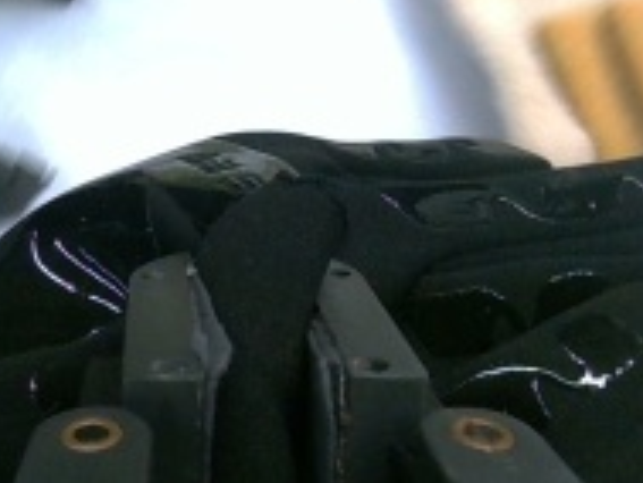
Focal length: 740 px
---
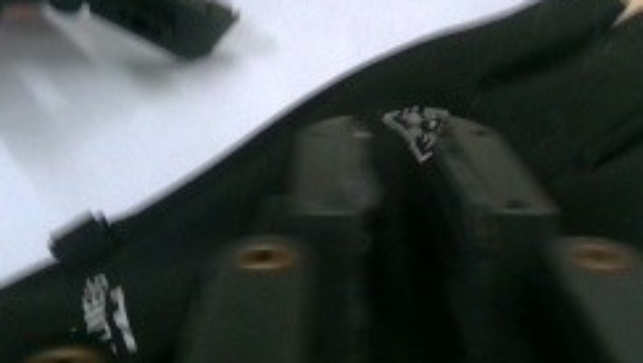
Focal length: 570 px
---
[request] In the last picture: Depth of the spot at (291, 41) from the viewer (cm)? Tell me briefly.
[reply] It's roughly 19.6 cm from the lens.
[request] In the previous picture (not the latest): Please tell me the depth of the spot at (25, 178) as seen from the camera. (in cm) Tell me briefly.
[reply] Approximately 20.1 cm.
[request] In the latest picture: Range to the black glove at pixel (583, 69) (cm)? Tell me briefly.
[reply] 15.3 cm or so.
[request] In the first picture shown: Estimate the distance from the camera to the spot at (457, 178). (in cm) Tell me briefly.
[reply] About 17.4 cm from the camera.
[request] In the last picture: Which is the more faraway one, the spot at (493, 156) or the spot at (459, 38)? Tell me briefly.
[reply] The spot at (459, 38) sits farther back.
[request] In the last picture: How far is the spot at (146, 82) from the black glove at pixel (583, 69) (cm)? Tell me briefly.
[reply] About 13.6 cm.
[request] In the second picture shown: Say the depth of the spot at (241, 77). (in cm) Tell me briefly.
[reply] I'd estimate 18.8 cm.
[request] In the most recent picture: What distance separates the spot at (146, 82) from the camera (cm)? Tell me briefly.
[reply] 19.1 cm, roughly.
